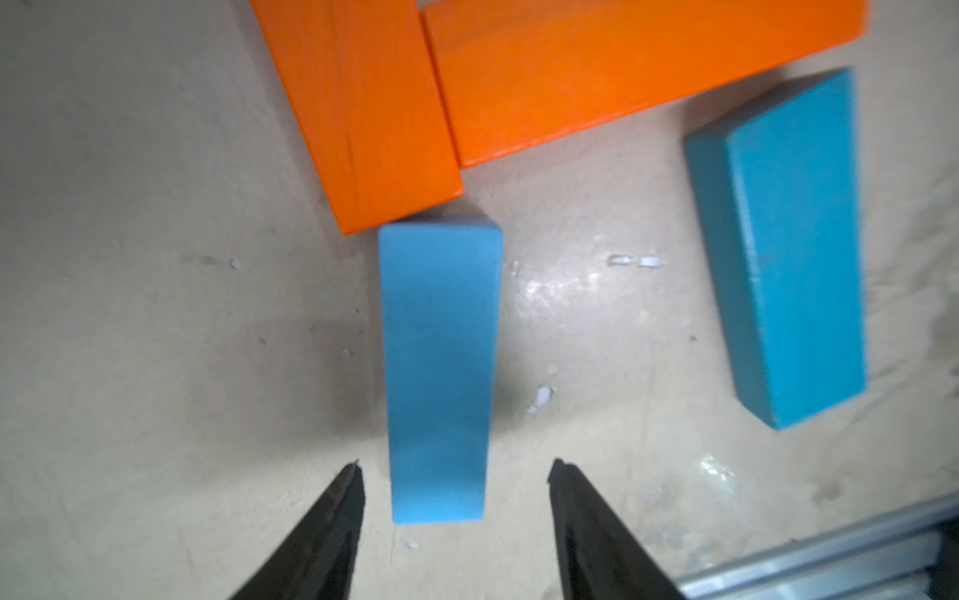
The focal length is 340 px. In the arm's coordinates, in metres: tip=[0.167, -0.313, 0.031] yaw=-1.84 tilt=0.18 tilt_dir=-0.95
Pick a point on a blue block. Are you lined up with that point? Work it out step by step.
Blue block: pixel (440, 363)
Where the gripper would land: (467, 483)
Error right in the image ≈ -0.007 m
Error up in the image ≈ 0.039 m
Image right, in the arm's axes = (cos(yaw), sin(yaw)) = (cos(-1.84), sin(-1.84)) = (-0.266, -0.964)
Image up, in the arm's axes = (-sin(yaw), cos(yaw)) = (0.964, -0.266)
Move = error right × image right + error up × image up = -0.007 × (-0.266, -0.964) + 0.039 × (0.964, -0.266) = (0.039, -0.004) m
Target = tip + move = (0.167, -0.313) + (0.039, -0.004) = (0.206, -0.317) m
Distance to move = √(0.039² + (-0.004)²) = 0.039 m
Lined up (within 0.02 m)? 0.039 ≥ 0.02, so no
